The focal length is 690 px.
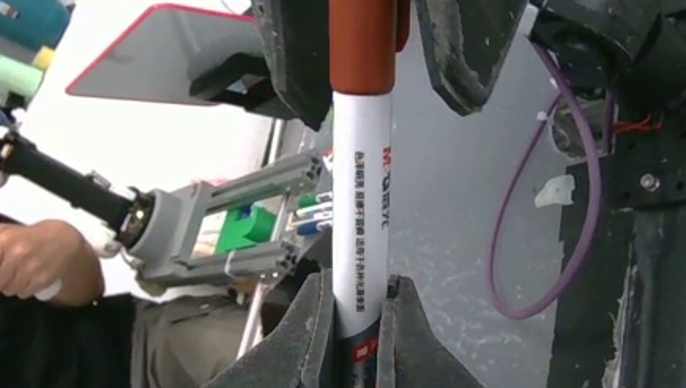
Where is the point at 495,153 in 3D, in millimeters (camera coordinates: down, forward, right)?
(-37, 616, 140)

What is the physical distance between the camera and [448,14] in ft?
0.326

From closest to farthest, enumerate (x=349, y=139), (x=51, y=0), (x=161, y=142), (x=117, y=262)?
(x=349, y=139), (x=117, y=262), (x=161, y=142), (x=51, y=0)

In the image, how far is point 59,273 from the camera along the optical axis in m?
1.005

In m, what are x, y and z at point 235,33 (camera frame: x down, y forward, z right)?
(-0.240, 1.045, -0.159)

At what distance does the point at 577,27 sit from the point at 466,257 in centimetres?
24.7

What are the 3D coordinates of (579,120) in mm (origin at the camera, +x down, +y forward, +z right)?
(-50, 455, 161)

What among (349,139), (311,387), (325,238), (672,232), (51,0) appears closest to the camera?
(311,387)

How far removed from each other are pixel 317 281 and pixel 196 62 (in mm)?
1090

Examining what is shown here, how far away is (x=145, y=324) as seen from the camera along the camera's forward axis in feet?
3.440

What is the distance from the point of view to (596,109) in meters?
0.523

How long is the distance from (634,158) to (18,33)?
254.6cm

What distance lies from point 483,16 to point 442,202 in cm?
55.3

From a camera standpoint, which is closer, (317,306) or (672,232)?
(317,306)

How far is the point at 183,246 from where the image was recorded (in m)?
1.016

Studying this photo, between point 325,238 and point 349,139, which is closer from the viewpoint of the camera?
point 349,139

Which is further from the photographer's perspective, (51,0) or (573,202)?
(51,0)

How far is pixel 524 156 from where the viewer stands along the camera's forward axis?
0.584m

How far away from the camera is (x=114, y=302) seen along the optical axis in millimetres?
1118

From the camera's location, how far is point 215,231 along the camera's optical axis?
1.040m

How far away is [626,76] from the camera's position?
0.446 metres

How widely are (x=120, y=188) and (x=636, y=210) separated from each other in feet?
2.554

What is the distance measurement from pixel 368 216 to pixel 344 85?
23mm
